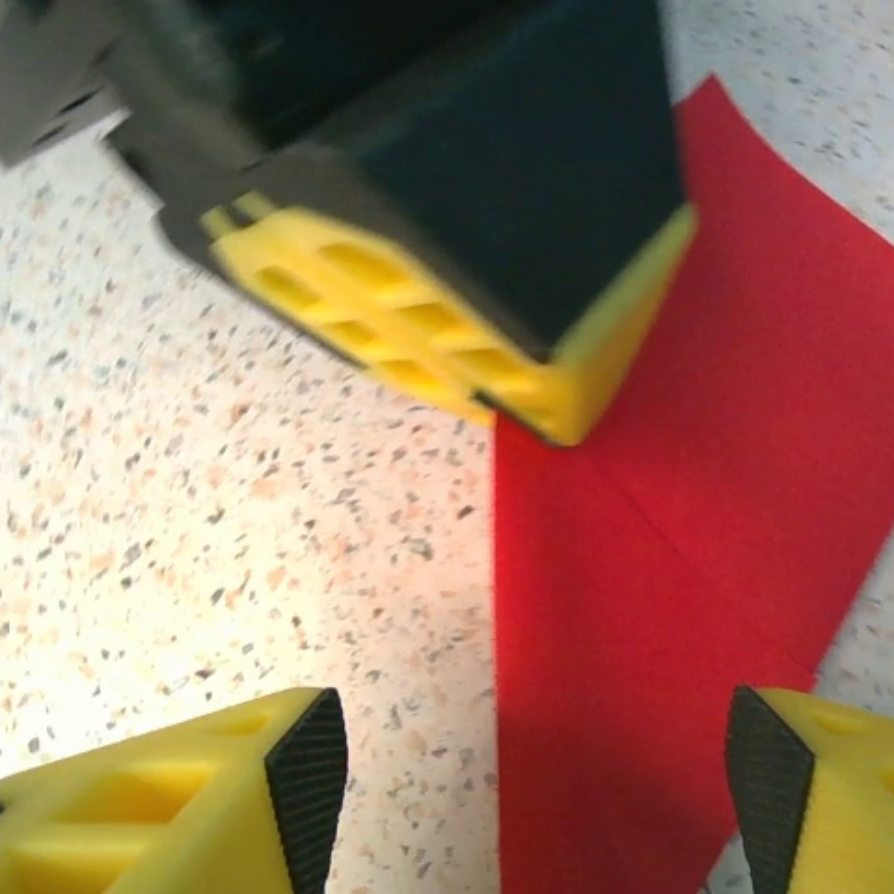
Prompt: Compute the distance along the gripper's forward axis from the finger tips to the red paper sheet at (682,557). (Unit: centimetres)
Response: It's 5.9 cm.

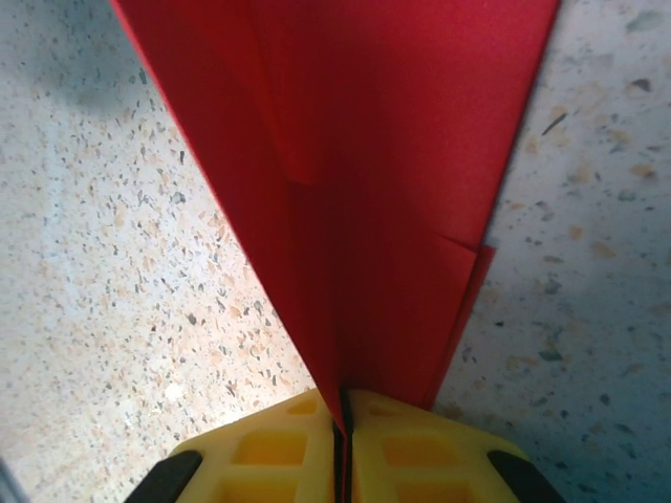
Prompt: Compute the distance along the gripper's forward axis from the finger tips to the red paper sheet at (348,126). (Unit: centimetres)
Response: It's 1.4 cm.

